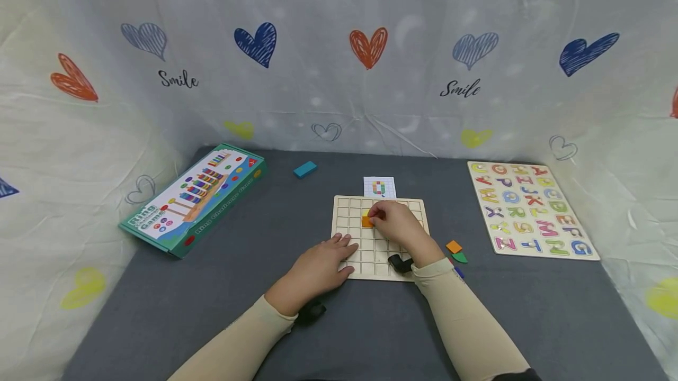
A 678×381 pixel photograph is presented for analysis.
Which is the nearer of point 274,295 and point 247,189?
point 274,295

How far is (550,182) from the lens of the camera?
65.5cm

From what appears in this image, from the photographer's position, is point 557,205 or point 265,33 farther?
point 557,205

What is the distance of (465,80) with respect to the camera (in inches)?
20.88

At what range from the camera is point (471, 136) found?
2.165ft

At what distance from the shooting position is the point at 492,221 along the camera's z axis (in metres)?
0.588

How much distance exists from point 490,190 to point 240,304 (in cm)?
64.5

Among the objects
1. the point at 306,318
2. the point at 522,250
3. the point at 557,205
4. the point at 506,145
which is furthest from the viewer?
the point at 506,145

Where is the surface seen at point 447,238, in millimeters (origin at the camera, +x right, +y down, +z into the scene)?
(236, 122, 566)

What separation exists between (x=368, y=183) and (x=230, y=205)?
0.351 meters

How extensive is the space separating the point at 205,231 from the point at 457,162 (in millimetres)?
688

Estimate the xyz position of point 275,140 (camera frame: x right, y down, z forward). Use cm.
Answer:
(-18.9, -15.6, 70.9)

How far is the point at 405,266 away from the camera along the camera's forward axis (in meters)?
0.504

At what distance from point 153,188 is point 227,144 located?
20.8 centimetres

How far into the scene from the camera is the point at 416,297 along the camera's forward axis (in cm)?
49.5

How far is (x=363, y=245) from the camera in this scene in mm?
552

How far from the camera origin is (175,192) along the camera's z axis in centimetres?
57.7

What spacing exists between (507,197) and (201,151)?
85.4cm

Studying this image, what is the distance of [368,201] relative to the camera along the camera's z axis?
62.9cm

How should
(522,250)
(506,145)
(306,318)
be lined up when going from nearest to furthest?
(306,318)
(522,250)
(506,145)

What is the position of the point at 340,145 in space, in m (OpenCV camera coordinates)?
(-0.004, -0.141, 0.722)

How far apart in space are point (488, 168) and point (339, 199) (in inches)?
16.60

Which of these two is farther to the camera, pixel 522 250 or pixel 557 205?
pixel 557 205
